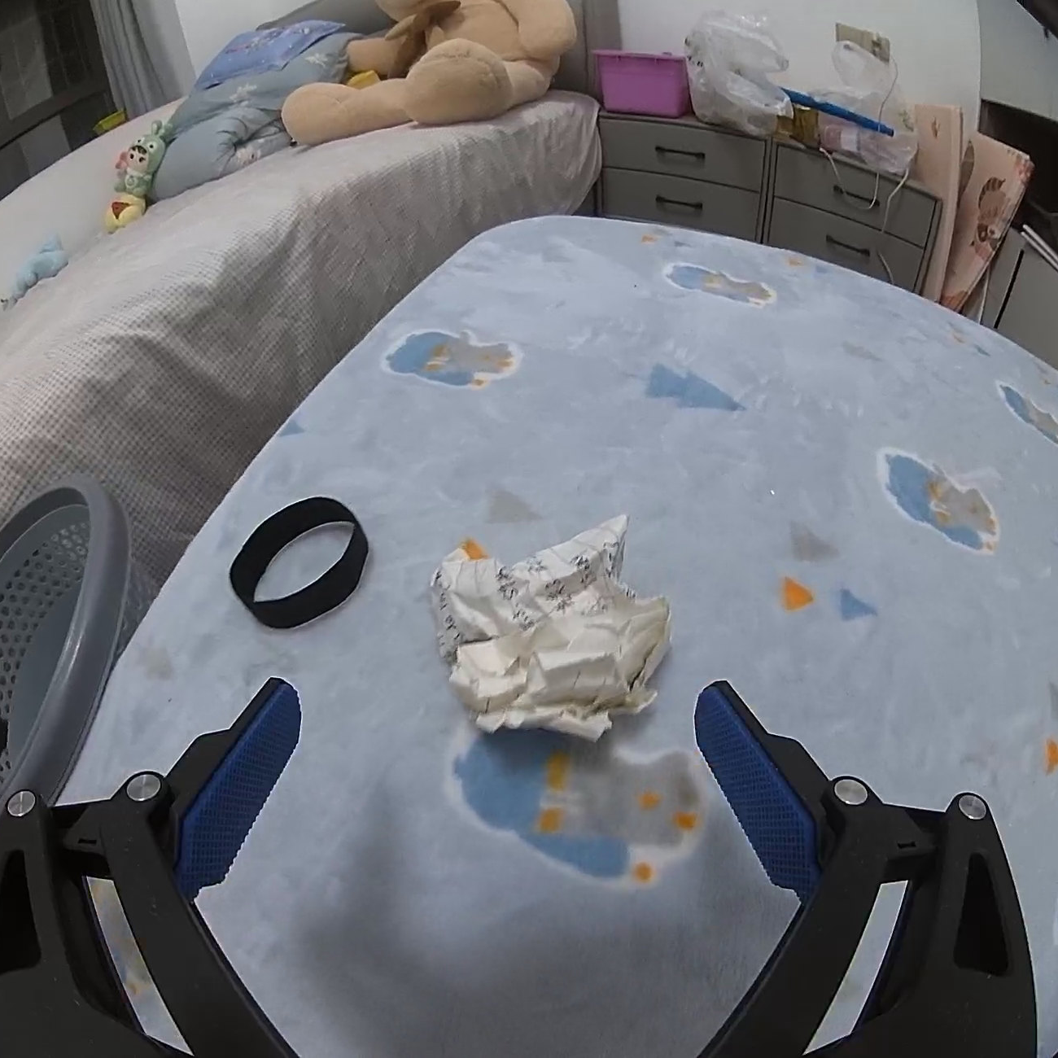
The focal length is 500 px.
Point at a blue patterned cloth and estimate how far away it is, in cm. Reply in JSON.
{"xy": [889, 526], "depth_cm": 18.1}
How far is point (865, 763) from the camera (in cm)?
13.0
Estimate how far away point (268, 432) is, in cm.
51.1
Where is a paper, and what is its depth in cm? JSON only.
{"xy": [545, 640], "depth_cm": 13.6}
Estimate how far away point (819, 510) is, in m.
0.192
